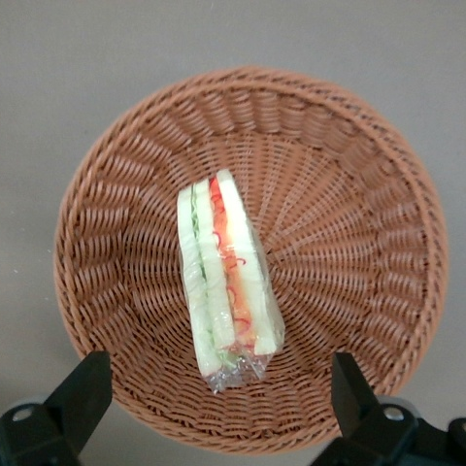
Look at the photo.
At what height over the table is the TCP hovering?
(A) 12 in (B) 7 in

(B)

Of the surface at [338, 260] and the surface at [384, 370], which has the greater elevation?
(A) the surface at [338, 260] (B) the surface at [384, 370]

(B)

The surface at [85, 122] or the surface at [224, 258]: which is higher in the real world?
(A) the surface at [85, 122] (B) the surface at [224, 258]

(B)

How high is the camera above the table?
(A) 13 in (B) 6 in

(A)

